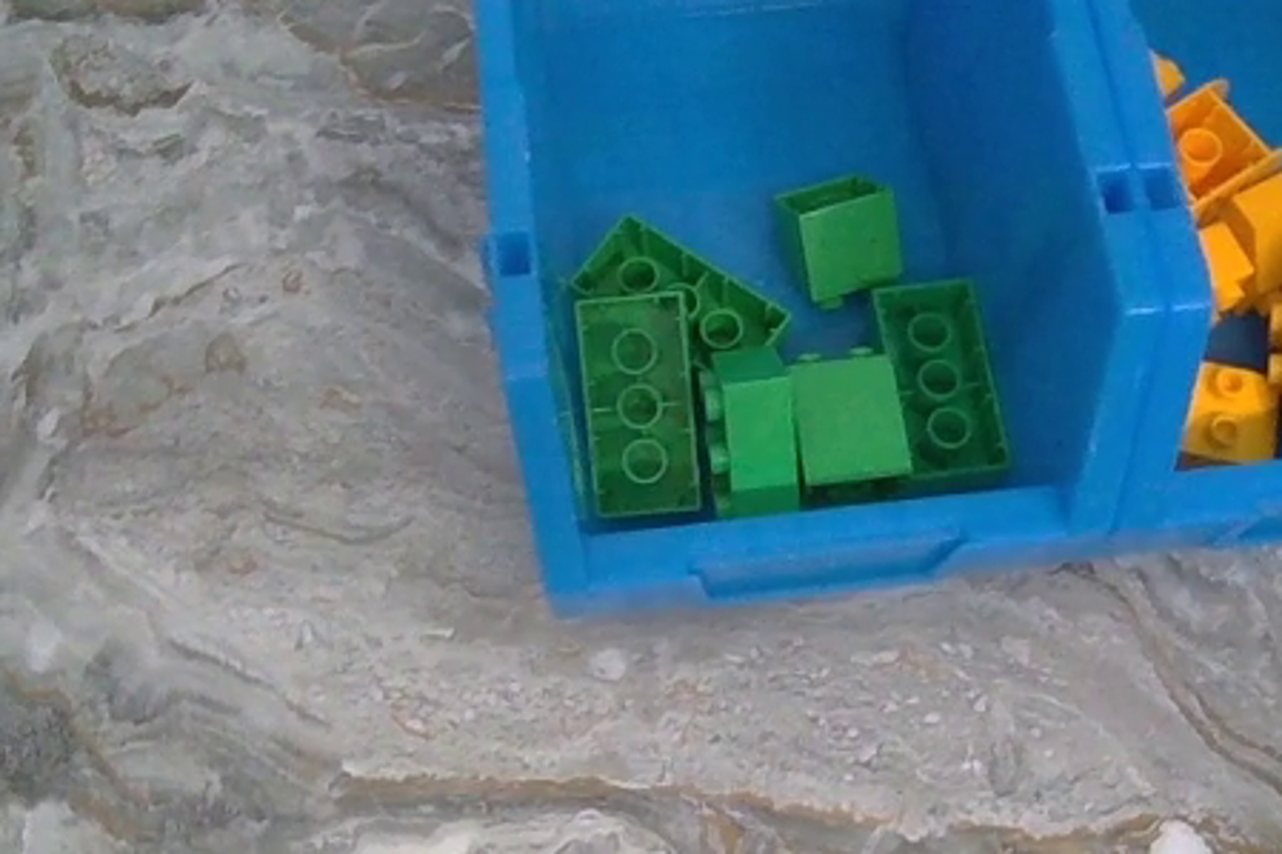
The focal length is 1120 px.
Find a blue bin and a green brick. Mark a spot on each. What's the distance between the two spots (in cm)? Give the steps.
Blue bin: at (698, 52), depth ≈ 39.7 cm
Green brick: at (849, 409), depth ≈ 32.8 cm
Gap across the image ≈ 14.4 cm
Depth gap = 39.7 − 32.8 = 6.9 cm
Straight-line distance = √(gap across the image² + depth gap²) = √(14.4² + 6.9²) = 16.0 cm
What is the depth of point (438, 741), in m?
0.340
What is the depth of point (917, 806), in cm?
33.4
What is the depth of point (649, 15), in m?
0.395
